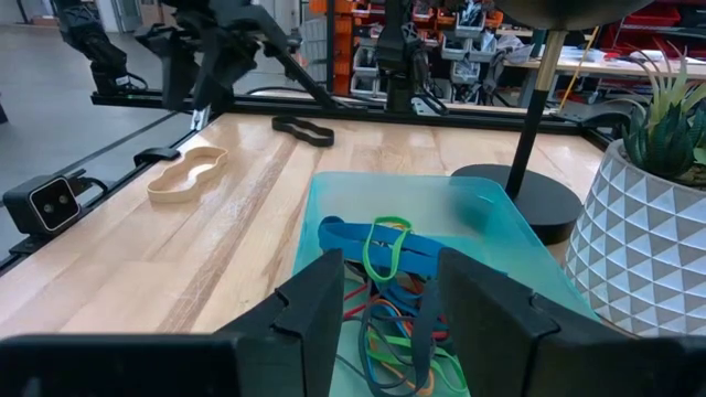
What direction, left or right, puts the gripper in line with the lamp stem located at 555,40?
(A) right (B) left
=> A
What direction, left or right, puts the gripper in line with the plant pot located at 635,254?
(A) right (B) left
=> A
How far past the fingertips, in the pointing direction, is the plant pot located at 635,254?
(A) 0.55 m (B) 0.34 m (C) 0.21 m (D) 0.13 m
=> D
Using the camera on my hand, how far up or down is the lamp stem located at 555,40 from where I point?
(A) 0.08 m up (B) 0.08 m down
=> A
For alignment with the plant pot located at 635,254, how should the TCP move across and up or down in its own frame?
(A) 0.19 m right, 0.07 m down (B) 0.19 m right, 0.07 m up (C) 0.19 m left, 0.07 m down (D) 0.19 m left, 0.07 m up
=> A
